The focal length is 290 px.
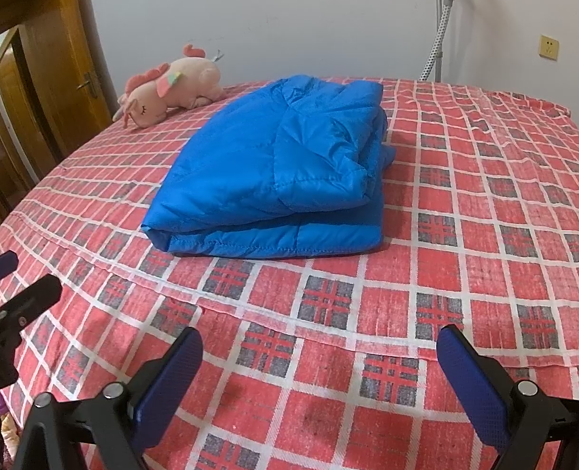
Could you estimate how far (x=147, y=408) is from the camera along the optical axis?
0.066 metres

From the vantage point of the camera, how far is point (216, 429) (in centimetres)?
16.8

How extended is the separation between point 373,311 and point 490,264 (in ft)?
0.413

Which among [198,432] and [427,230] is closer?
[198,432]

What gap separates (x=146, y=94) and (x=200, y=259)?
1.960 feet

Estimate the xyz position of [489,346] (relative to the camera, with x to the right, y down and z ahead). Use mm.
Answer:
(151, 85, 173)

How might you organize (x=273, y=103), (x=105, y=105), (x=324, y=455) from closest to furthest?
(x=324, y=455) → (x=273, y=103) → (x=105, y=105)

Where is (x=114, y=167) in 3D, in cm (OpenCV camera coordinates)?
(-37.7, -14.4, 53.3)

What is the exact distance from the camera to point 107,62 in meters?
1.393

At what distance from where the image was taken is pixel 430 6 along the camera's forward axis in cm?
72.4

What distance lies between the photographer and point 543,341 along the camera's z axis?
0.158 metres

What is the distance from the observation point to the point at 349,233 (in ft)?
0.807

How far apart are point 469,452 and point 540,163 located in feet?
1.412

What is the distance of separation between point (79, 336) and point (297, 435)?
0.246 m

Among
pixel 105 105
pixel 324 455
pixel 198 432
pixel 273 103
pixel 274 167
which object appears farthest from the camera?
pixel 105 105

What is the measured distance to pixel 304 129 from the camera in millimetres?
262

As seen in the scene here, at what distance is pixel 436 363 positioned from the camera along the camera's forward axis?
17.5cm

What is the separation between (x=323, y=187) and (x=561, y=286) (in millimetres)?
248

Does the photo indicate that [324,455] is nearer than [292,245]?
Yes

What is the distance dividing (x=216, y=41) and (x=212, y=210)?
1.302 metres

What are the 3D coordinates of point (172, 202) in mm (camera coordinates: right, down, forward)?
(-105, -29, 247)

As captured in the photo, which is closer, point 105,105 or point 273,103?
point 273,103

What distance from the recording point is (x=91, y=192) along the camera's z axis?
1.572ft
